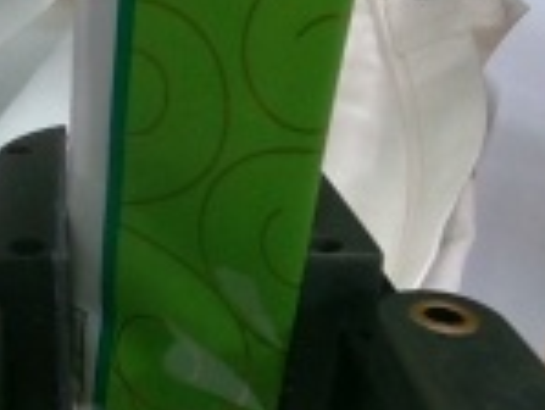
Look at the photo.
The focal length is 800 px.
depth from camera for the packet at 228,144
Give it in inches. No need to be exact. 3 inches
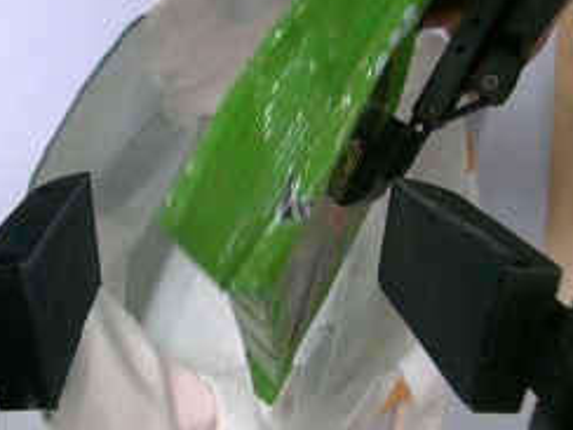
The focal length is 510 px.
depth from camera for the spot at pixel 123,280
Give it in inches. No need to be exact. 11 inches
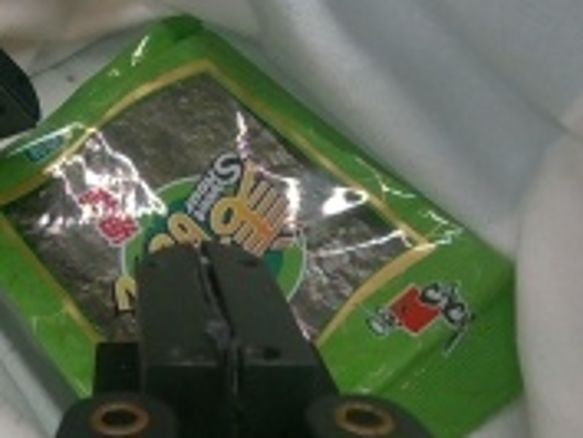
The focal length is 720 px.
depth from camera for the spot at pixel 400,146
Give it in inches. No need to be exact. 8 inches
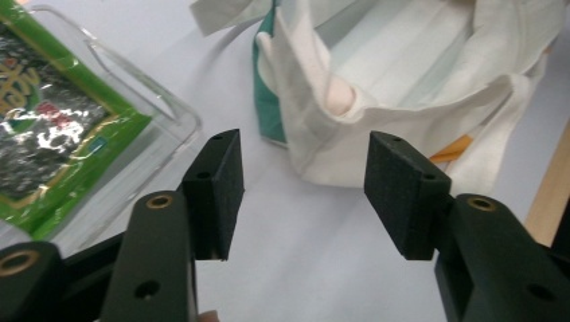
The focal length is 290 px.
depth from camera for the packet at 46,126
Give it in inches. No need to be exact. 8 inches
